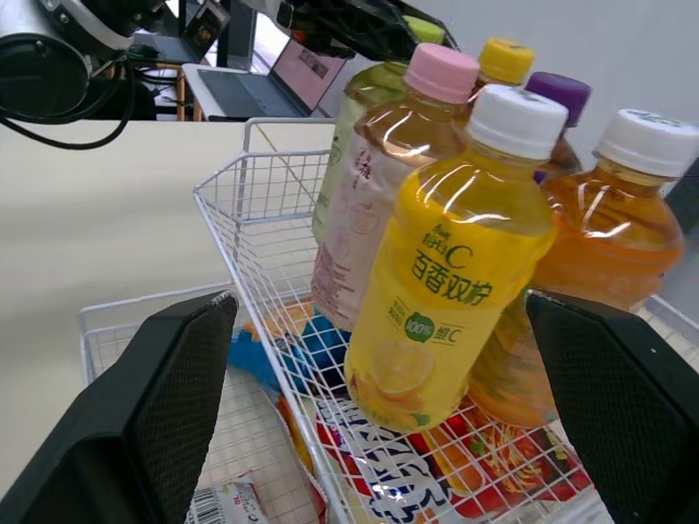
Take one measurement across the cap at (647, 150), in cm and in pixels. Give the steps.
Physical size ≈ 2.5 cm
Edge pixels: (641, 172), (658, 115)
Size in pixels = √((658 − 641)² + (172 − 115)²) = 59 px
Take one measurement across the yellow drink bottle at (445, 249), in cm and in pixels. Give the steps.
Physical size ≈ 5.9 cm
Edge pixels: (391, 218), (517, 291)
Size in pixels = √((517 − 391)² + (291 − 218)²) = 146 px
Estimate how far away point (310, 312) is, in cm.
34.0
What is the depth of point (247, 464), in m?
0.330
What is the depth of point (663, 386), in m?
0.061
